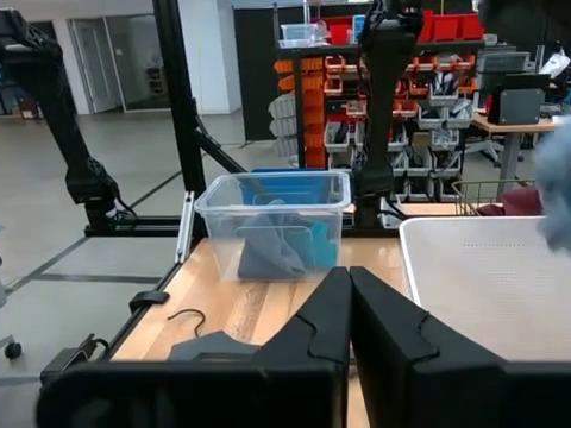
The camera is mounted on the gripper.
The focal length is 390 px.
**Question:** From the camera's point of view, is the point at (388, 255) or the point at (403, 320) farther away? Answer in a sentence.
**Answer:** I think the point at (388, 255).

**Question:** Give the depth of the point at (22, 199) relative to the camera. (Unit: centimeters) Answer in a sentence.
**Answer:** The camera is 377.2 cm from the point at (22, 199).

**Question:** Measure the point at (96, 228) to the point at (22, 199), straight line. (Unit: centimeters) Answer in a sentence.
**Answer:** The distance is about 354.5 cm.

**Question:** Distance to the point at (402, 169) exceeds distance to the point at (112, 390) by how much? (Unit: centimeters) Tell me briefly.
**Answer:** About 230.8 cm.

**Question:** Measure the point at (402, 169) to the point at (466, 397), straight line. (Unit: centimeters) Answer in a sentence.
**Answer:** I get 243.0 cm.

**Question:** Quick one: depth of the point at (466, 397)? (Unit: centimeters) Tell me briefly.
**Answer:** Somewhere near 3.8 cm.

